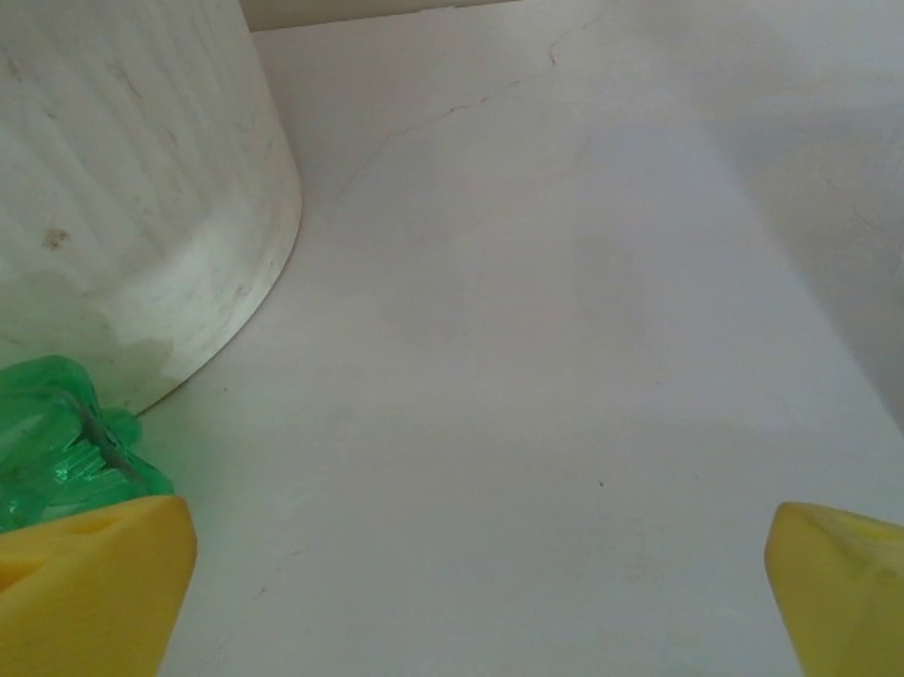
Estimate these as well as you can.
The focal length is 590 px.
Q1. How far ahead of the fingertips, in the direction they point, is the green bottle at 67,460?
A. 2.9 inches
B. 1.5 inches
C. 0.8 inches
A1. B

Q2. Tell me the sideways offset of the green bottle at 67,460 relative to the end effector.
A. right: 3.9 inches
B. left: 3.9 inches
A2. B

